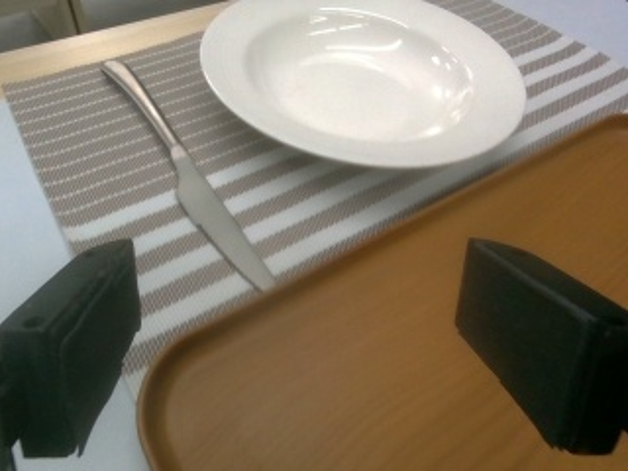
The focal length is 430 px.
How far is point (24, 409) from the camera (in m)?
0.064
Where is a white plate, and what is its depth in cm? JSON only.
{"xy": [371, 81], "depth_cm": 31.3}
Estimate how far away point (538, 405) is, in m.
0.073
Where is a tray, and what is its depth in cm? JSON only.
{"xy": [334, 379], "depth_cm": 18.3}
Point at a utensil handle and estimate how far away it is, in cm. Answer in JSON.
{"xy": [116, 71], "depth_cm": 30.0}
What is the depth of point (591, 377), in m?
0.064
